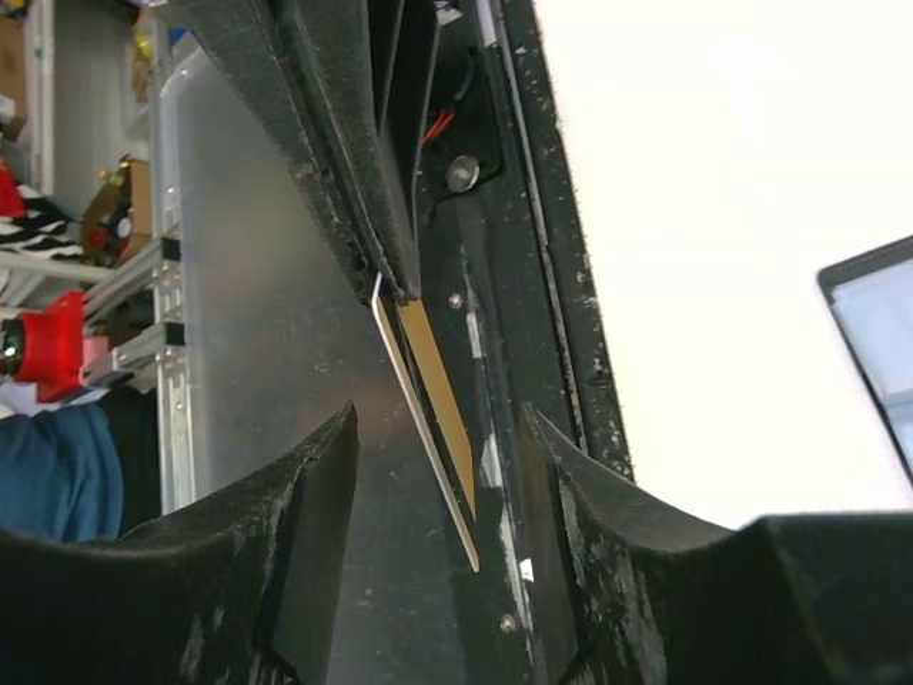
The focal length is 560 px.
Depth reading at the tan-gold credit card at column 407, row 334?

Approx. 14.1 cm.

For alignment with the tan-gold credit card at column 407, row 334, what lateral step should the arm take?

Left: 0.7 cm.

